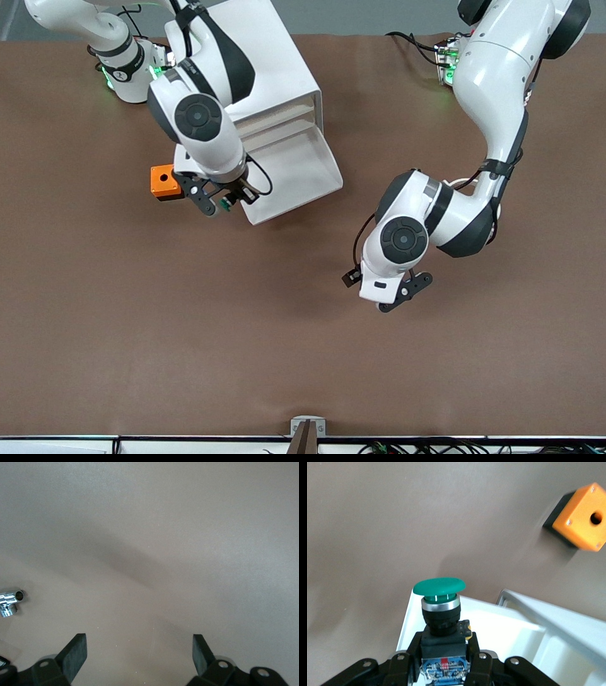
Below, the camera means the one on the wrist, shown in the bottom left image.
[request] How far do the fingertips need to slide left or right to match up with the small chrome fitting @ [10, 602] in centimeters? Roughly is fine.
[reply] 20 cm to the left or so.
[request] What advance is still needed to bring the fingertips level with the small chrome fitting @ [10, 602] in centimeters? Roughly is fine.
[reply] Approximately 10 cm.
